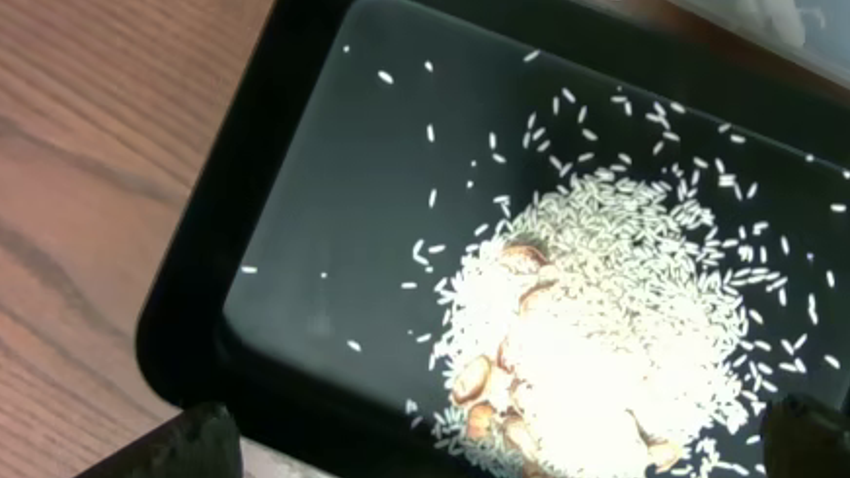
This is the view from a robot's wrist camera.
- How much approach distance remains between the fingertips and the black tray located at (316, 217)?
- Approx. 163 millimeters.
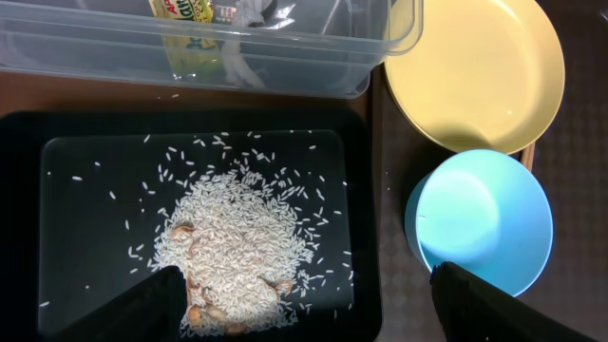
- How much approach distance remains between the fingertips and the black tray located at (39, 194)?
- Approx. 136 millimeters.
